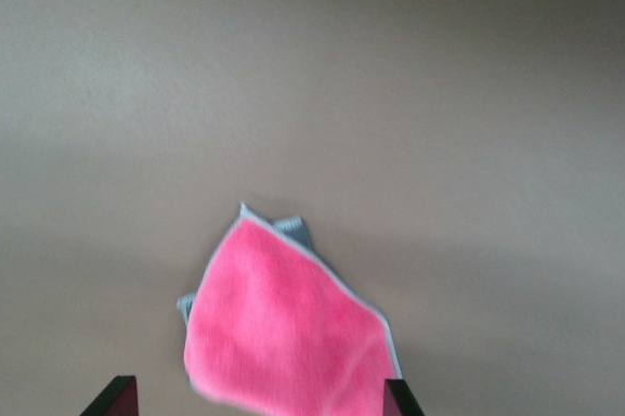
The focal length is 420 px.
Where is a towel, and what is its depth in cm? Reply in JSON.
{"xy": [285, 347], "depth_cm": 27.6}
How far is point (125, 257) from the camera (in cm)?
32.5
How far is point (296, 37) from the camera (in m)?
0.293
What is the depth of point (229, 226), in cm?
31.7
